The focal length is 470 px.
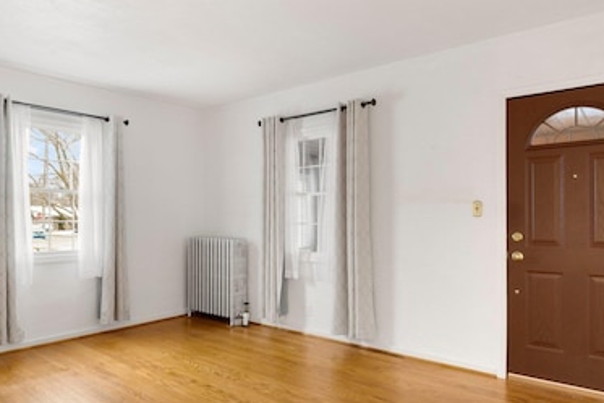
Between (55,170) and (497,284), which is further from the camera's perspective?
(55,170)

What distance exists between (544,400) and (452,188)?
5.55 ft

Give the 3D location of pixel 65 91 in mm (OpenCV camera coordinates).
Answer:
(-2422, -1119, 4647)

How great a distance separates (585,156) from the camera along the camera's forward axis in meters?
3.54

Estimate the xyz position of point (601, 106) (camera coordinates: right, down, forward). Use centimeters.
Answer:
(207, -66, 347)

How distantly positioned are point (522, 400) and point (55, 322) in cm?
417

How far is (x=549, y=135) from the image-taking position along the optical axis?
3.68 metres

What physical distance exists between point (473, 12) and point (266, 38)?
58.8 inches

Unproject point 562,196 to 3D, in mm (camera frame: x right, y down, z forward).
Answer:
(1891, -29, 3607)

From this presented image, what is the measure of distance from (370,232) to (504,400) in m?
1.74

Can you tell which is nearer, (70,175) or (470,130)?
(470,130)

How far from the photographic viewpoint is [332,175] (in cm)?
478

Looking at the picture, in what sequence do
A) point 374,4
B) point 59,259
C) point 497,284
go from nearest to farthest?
point 374,4, point 497,284, point 59,259

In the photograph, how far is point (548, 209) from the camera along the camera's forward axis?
3.66 meters

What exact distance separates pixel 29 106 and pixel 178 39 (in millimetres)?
1764

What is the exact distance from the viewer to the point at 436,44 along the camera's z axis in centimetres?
398

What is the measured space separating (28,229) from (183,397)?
2257 millimetres

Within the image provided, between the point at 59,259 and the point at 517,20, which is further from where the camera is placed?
the point at 59,259

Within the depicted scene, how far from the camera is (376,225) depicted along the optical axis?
14.7ft

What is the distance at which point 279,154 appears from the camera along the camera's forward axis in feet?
17.1

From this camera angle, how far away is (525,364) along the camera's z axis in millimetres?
3707

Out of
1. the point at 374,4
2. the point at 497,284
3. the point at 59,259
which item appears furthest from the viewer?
the point at 59,259

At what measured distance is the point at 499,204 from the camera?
3.82 metres
